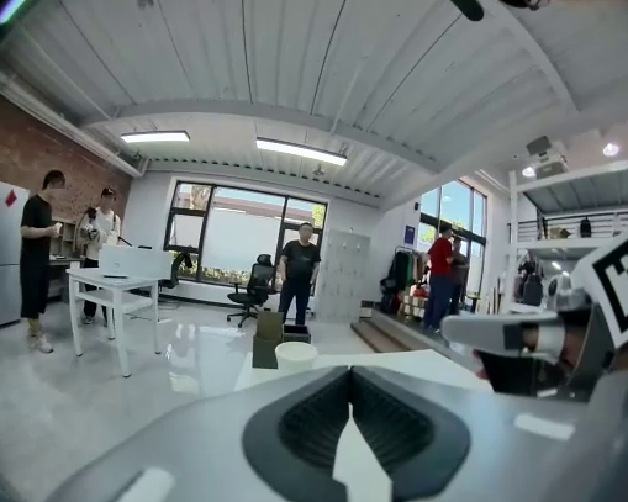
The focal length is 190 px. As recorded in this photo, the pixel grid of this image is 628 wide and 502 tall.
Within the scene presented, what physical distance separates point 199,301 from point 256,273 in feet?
5.088

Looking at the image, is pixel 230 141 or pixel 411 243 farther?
pixel 411 243

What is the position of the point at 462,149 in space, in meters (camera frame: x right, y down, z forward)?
(1.841, -1.396, 1.836)

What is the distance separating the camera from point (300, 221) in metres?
4.139

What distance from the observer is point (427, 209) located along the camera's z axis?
4.434 meters

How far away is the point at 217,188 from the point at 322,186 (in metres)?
2.305

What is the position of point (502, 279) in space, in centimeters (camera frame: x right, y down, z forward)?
(560.1, 69.7, 382.7)

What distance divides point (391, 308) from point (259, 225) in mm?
3307

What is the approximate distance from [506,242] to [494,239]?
0.790 metres

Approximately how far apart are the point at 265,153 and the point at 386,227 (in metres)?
2.909

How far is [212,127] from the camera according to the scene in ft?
7.987

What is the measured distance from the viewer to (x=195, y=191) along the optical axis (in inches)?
153.53

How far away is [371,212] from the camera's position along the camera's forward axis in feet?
13.320

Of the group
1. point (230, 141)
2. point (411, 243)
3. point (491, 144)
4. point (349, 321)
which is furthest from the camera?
point (411, 243)

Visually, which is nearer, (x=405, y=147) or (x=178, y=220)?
(x=405, y=147)

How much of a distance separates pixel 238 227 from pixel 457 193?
6.163m

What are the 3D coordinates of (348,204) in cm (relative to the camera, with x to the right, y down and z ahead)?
(74.0, -104.5, 402.5)

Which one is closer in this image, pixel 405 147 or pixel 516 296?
pixel 516 296

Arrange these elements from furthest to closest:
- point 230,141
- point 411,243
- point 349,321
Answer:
point 411,243
point 349,321
point 230,141

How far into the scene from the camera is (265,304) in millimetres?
3522

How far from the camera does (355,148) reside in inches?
100.66

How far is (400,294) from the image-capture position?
138.54 inches

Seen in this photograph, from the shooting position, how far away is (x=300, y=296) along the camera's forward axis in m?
2.407
